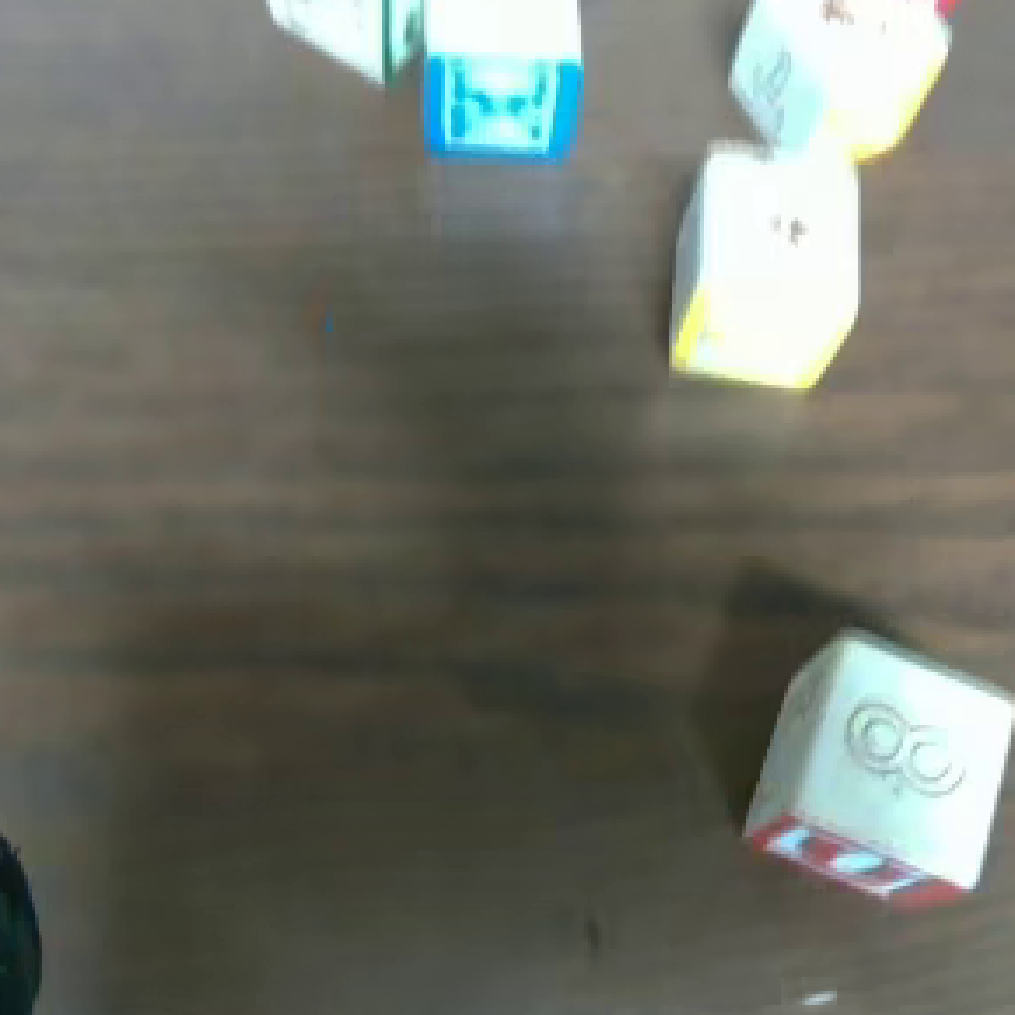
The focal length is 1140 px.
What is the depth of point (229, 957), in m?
0.18
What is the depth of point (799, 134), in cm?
24.3
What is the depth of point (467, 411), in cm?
21.8
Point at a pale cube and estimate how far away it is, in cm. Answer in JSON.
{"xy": [841, 54], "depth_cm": 22.7}
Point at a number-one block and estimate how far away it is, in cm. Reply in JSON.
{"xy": [505, 75], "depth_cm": 22.0}
